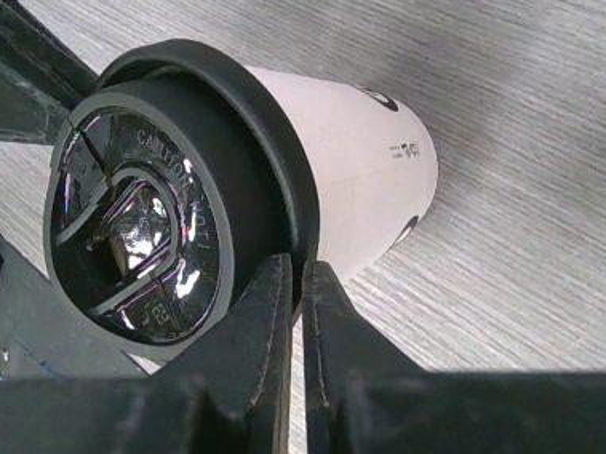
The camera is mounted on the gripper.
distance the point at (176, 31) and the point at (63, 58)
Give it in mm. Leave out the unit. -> 138
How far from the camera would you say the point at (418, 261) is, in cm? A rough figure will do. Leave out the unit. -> 25
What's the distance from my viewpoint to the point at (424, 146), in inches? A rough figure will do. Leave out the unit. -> 9
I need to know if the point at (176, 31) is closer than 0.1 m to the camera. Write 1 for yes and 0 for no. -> 0
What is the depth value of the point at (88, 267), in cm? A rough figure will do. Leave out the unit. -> 17
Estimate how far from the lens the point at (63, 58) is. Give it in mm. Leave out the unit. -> 170
